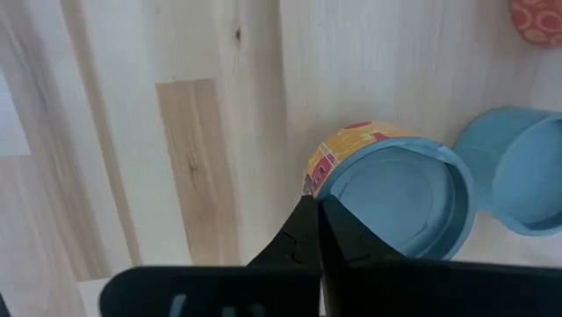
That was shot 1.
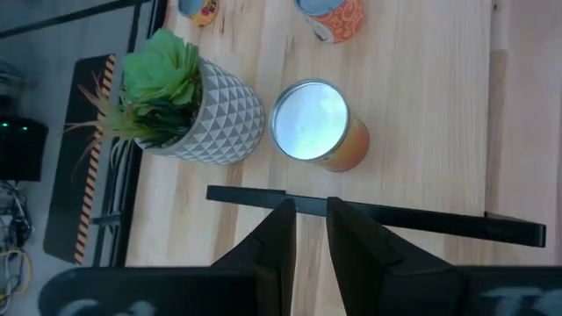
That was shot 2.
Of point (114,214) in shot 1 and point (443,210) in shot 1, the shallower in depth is point (443,210) in shot 1.
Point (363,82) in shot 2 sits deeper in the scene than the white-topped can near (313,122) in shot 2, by nine centimetres.
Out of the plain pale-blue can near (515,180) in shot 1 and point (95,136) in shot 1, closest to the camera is the plain pale-blue can near (515,180) in shot 1.
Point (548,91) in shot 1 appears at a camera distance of seventeen centimetres.
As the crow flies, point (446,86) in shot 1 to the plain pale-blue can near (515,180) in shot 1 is six centimetres.
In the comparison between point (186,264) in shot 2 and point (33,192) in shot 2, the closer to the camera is point (186,264) in shot 2.
